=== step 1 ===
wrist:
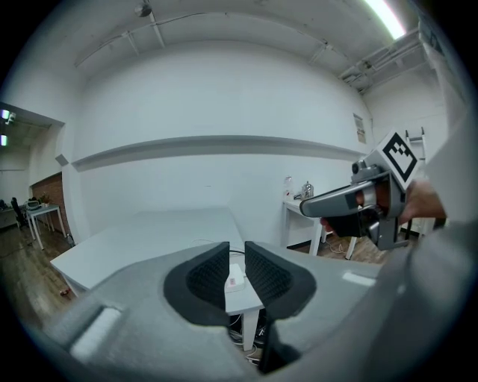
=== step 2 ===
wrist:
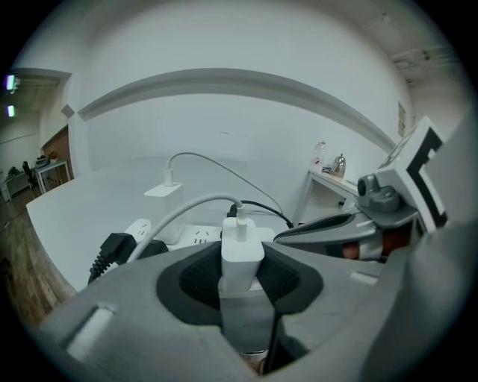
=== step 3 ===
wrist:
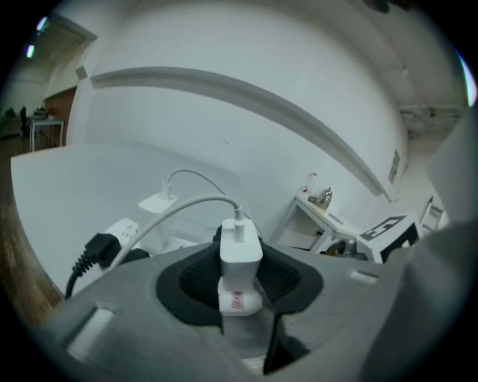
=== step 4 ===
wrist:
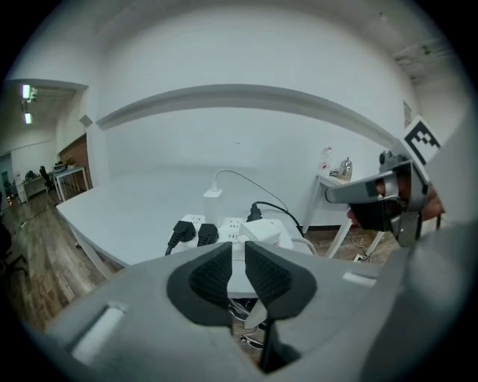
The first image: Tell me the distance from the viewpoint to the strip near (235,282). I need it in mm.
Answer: The range from the camera to the strip near (235,282) is 263 millimetres.
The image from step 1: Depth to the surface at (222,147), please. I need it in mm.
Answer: The distance from the camera to the surface at (222,147) is 1187 millimetres.
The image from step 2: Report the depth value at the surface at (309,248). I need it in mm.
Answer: The depth at the surface at (309,248) is 85 millimetres.
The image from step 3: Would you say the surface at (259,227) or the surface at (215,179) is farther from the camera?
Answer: Between the surface at (259,227) and the surface at (215,179), the one lying at greater depth is the surface at (259,227).
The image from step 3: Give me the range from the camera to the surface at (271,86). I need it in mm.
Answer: In camera coordinates, the surface at (271,86) has a depth of 691 millimetres.
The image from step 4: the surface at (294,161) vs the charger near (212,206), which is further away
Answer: Between the charger near (212,206) and the surface at (294,161), the one that lies farther from the camera is the surface at (294,161).
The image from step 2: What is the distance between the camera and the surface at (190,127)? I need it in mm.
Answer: The distance between the camera and the surface at (190,127) comes out to 902 millimetres.
